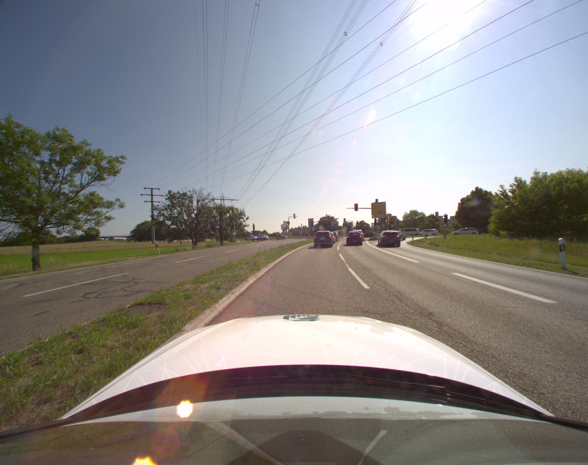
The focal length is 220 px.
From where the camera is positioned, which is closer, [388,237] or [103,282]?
[103,282]

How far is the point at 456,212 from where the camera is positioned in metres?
51.7

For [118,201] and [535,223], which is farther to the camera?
[535,223]

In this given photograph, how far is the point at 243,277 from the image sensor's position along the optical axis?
264 inches

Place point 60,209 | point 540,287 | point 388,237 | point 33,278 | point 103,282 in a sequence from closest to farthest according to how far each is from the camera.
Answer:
1. point 540,287
2. point 103,282
3. point 33,278
4. point 60,209
5. point 388,237

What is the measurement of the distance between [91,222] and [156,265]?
21.5ft

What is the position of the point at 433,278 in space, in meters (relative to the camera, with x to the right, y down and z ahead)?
(4.18, 1.44, 6.78)

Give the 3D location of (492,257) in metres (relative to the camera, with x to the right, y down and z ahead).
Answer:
(9.99, 1.33, 11.28)

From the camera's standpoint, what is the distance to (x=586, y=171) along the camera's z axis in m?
24.5

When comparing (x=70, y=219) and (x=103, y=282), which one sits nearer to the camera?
(x=103, y=282)

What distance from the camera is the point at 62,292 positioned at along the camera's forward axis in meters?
5.83

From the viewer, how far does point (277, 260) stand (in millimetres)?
11330

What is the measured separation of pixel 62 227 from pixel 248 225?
21.9 metres

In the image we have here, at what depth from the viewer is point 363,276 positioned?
7.24 metres

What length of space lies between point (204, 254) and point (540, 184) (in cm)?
3189

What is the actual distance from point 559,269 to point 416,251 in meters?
7.28

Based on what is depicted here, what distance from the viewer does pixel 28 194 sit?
9.95 meters

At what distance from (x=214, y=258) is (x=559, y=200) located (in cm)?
3094

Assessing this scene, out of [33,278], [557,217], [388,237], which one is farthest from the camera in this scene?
[557,217]

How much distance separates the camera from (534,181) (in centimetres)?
2171

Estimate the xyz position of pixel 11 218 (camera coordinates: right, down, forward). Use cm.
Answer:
(-1409, -62, 1081)

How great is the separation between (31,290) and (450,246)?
77.2 ft

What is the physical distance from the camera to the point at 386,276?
23.6 feet
